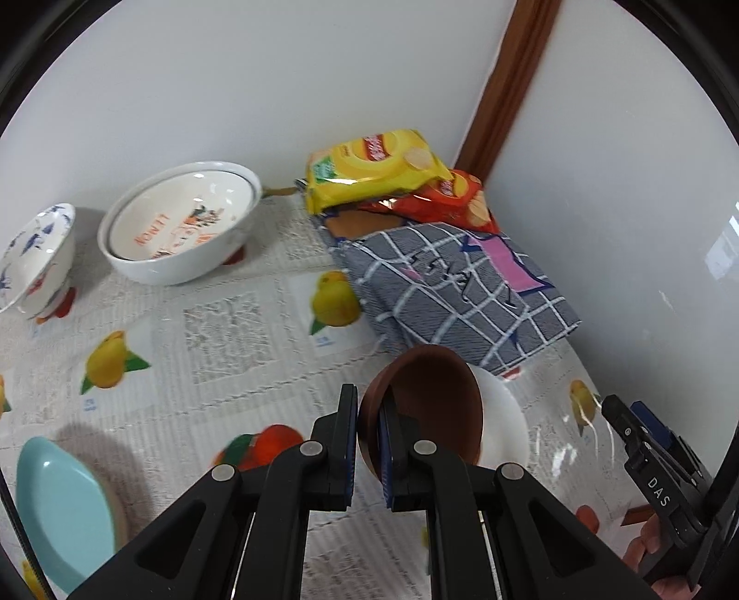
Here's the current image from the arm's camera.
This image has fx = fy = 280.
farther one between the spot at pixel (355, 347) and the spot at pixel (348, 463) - the spot at pixel (355, 347)
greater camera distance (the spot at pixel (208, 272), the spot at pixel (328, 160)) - the spot at pixel (328, 160)
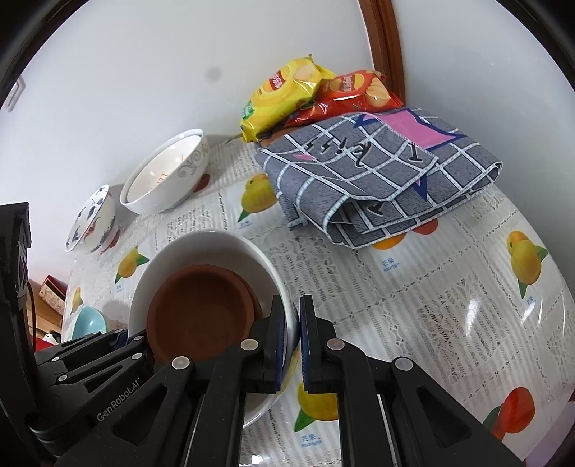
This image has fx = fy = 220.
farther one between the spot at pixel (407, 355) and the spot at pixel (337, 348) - the spot at pixel (407, 355)
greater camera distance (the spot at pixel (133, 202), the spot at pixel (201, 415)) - the spot at pixel (133, 202)
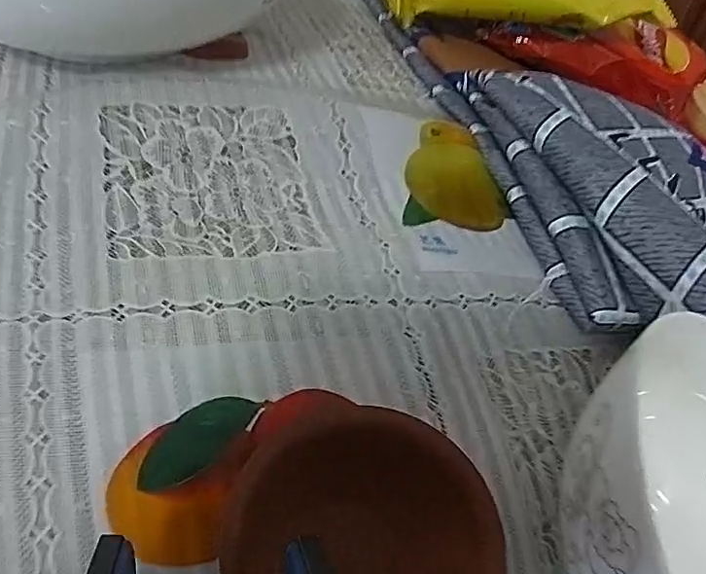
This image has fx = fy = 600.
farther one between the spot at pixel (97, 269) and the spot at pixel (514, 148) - the spot at pixel (514, 148)
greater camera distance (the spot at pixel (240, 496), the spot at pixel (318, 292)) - the spot at pixel (318, 292)
